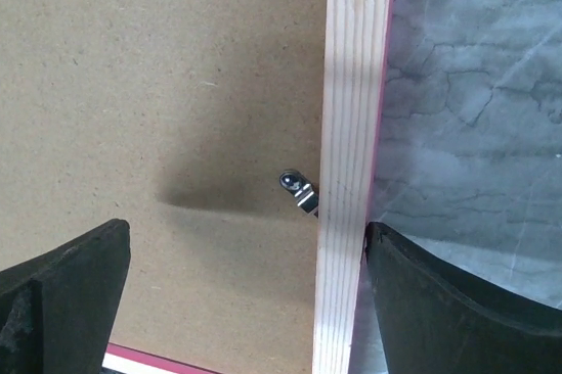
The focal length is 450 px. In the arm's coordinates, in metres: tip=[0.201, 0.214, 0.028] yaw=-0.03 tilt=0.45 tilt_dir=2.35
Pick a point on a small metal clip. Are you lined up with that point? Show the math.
Small metal clip: pixel (295, 183)
Going straight down, the gripper lands at: (261, 202)
Error right in the picture ≈ 0.012 m
Error up in the picture ≈ 0.010 m
Picture right, in the arm's axes = (cos(yaw), sin(yaw)) = (cos(-0.03), sin(-0.03)) = (1.000, -0.030)
Picture up, in the arm's axes = (-sin(yaw), cos(yaw)) = (0.030, 1.000)
Move = error right * picture right + error up * picture up = 0.012 * (1.000, -0.030) + 0.010 * (0.030, 1.000) = (0.012, 0.010) m
Goal = tip + move = (0.201, 0.214) + (0.012, 0.010) = (0.213, 0.224) m
Distance to move = sqrt(0.012^2 + 0.010^2) = 0.016 m
Lined up (within 0.02 m)? 0.016 < 0.02, so yes
